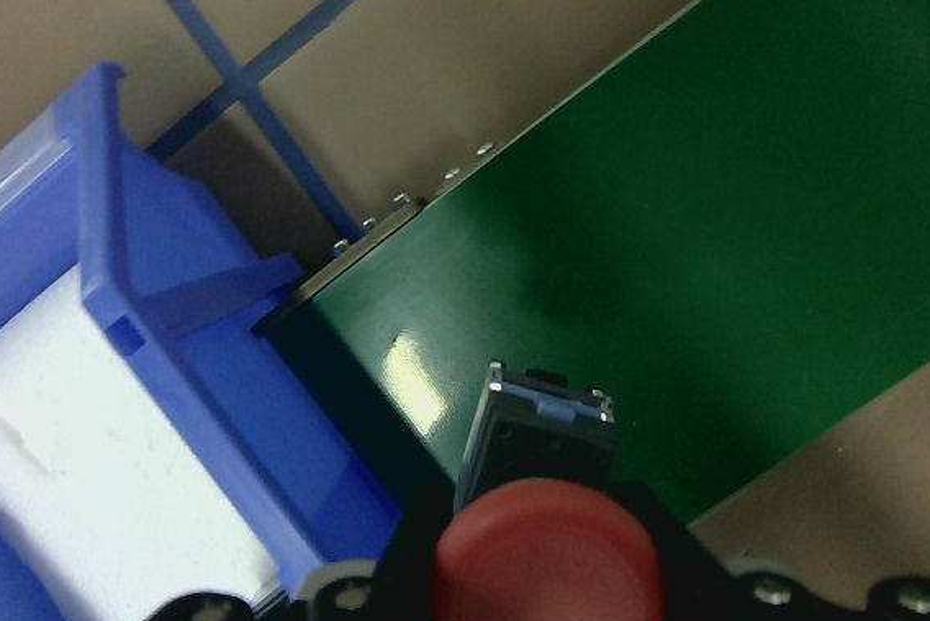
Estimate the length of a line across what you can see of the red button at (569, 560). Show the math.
True size ≈ 3.5 cm
Endpoints: (436, 560), (657, 560)
Size in the image = 657 - 436 = 221 px
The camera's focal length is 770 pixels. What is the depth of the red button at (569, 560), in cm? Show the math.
Depth = focal length × true size / size in the image = 770 × 3.5 / 221 = 12.2 cm
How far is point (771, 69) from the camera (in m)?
0.261
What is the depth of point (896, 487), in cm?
33.2
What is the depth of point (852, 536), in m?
0.338
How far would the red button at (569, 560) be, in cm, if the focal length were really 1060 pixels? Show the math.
Depth = focal length × true size / size in the image = 1060 × 3.5 / 221 = 16.8 cm
